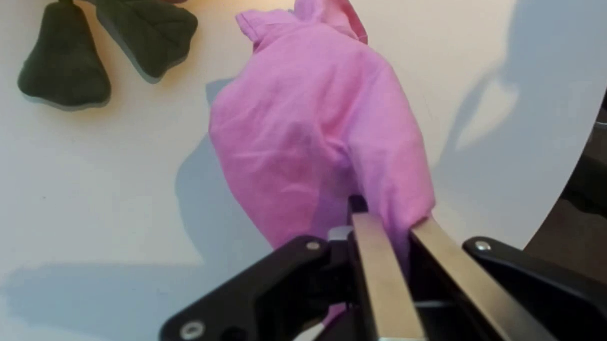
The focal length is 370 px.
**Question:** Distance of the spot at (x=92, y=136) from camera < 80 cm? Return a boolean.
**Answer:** true

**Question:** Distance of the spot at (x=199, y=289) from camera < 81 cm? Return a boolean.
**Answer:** true

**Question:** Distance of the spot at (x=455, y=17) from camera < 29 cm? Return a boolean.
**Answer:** false

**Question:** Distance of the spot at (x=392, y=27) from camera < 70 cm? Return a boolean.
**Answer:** true

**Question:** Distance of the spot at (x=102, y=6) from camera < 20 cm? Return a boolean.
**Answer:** false

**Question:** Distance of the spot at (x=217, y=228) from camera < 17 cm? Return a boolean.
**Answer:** false

